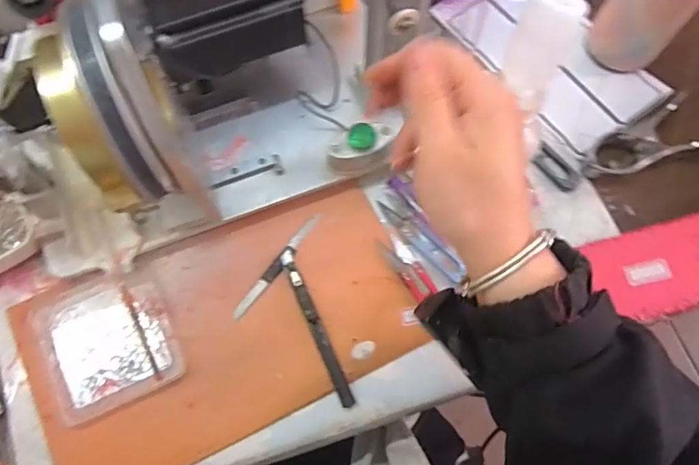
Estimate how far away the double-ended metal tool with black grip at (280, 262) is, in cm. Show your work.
Opposite edges: (316, 217), (236, 319)
Actual size across the view ≈ 11.3 cm
Apparent size = √((316 − 236)² + (319 − 217)²) = 130 px
Focal length ≈ 500 px
Depth = focal length × actual size / apparent size = 500 × 11.3 / 130 = 43.5 cm
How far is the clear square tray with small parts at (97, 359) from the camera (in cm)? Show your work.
Opposite edges: (44, 366), (170, 324)
Actual size across the view ≈ 11.0 cm
Apparent size = √((170 − 44)² + (366 − 324)²) = 133 px
Depth = focal length × actual size / apparent size = 500 × 11.0 / 133 = 41.4 cm
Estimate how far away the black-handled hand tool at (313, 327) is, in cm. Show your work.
Opposite edges: (285, 248), (350, 408)
Actual size across the view ≈ 14.3 cm
Apparent size = √((350 − 285)² + (408 − 248)²) = 173 px
Depth = focal length × actual size / apparent size = 500 × 14.3 / 173 = 41.3 cm
